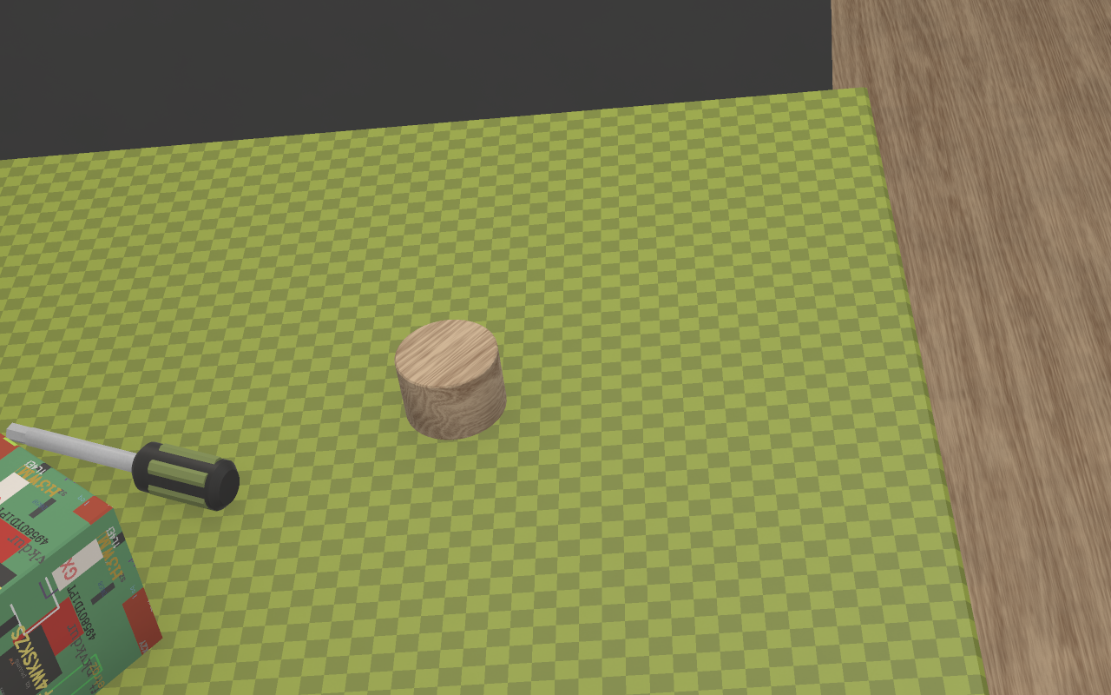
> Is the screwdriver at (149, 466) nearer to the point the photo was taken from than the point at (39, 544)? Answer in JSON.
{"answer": false}
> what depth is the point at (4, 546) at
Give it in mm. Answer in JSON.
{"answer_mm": 618}
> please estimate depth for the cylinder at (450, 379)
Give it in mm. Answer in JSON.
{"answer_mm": 719}
